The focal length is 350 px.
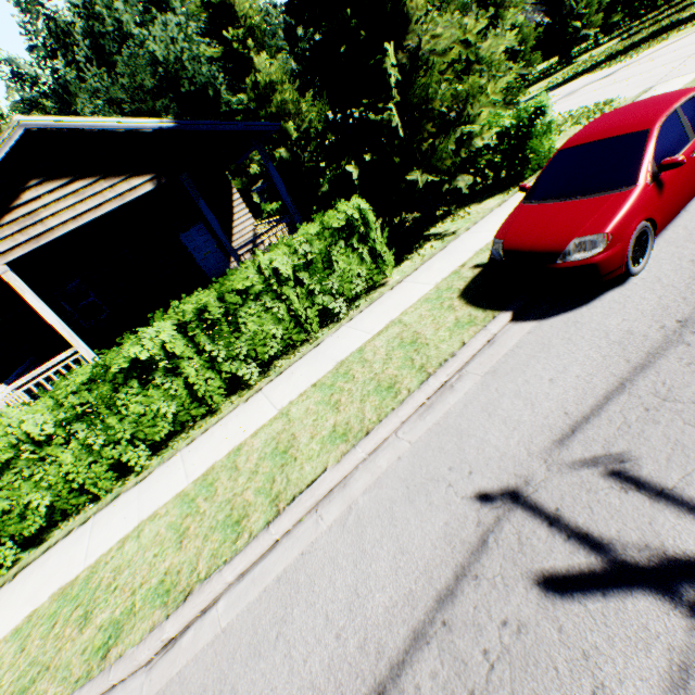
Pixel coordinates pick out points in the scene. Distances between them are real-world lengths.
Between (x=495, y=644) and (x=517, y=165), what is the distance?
11.4 m

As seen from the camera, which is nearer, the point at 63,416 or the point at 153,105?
the point at 63,416

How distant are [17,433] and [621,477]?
316 inches

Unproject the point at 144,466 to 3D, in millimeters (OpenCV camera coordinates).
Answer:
(-3841, 2255, 6590)

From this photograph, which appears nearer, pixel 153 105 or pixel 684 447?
pixel 684 447

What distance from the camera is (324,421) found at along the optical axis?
16.9ft

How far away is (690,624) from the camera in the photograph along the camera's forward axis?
211 centimetres

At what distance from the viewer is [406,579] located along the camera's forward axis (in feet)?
9.97

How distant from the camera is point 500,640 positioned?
245cm

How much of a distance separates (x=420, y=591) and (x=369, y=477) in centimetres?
135

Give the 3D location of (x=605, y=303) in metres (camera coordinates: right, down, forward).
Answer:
(3.46, -0.59, 4.66)

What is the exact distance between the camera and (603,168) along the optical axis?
16.2 feet

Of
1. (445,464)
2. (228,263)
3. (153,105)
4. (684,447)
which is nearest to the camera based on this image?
(684,447)

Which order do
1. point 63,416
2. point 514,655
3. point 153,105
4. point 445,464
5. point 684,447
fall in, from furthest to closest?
point 153,105 → point 63,416 → point 445,464 → point 684,447 → point 514,655

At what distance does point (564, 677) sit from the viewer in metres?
2.17

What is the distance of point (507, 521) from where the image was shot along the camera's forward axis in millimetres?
3041

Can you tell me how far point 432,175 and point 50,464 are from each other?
9872mm

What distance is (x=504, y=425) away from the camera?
12.6 feet

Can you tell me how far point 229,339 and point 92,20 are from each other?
56888 mm

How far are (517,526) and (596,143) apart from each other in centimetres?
559

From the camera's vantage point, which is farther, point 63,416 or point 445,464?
point 63,416

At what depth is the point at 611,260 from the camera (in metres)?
4.46

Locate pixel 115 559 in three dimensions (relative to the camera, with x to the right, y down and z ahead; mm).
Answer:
(-3198, 2928, 4793)
